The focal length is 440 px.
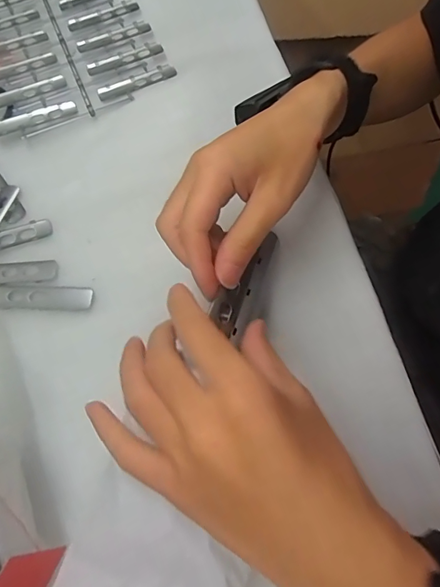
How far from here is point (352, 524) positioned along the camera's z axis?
180 mm

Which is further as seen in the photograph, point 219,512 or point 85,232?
point 85,232

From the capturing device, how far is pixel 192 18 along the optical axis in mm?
449

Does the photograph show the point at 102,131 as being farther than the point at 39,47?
No

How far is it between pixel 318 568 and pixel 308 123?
224 millimetres

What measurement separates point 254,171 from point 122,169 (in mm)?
174

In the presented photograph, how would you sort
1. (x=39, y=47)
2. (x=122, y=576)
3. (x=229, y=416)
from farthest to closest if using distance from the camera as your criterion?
(x=39, y=47) → (x=122, y=576) → (x=229, y=416)

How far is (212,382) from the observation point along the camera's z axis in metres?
0.197

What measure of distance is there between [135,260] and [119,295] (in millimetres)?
30

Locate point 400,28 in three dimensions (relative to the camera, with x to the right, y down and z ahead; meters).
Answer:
(0.154, -0.227, 0.355)

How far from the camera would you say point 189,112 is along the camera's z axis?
396 mm

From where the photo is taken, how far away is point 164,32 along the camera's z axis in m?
0.444

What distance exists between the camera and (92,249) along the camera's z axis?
1.170 feet

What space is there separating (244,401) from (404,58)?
0.323 m

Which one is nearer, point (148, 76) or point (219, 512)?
point (219, 512)

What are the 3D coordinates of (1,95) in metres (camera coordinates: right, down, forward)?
(-0.209, -0.191, 0.420)

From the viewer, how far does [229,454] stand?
0.614 feet

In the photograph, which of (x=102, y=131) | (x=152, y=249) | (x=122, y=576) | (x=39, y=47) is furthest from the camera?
(x=39, y=47)

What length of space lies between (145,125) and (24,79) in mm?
139

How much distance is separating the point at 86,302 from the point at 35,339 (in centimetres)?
4.3

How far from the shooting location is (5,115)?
0.416 metres

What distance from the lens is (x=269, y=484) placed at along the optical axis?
0.184m

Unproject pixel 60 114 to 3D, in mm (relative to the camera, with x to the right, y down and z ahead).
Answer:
(-148, -168, 407)
